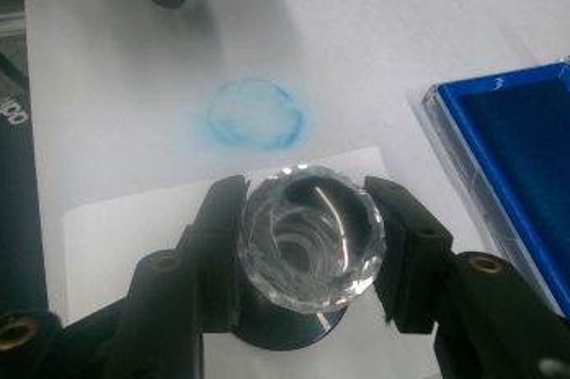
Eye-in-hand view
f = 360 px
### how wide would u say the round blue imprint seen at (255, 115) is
0.048 m

